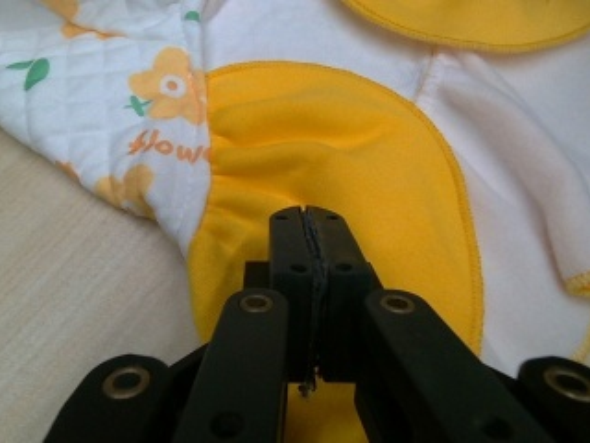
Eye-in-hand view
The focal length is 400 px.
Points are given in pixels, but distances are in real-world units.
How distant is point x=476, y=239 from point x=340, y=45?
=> 3.4 inches
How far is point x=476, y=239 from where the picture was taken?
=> 4.9 inches
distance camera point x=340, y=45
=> 6.0 inches
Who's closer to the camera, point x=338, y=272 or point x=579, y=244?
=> point x=338, y=272
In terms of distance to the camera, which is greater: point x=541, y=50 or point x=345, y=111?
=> point x=541, y=50
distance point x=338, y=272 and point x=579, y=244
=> 3.9 inches
